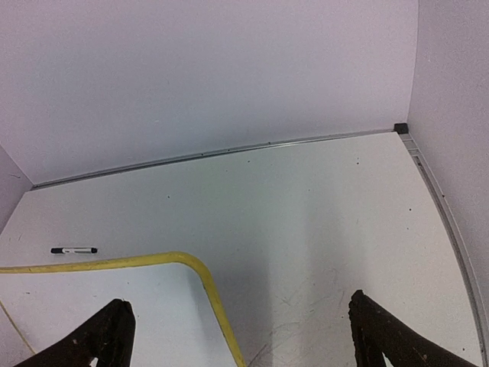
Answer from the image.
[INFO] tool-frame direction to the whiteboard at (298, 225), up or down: down
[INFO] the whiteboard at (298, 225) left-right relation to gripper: right
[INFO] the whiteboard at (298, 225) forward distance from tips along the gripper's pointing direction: 25 cm
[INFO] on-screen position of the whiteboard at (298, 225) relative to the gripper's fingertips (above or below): above
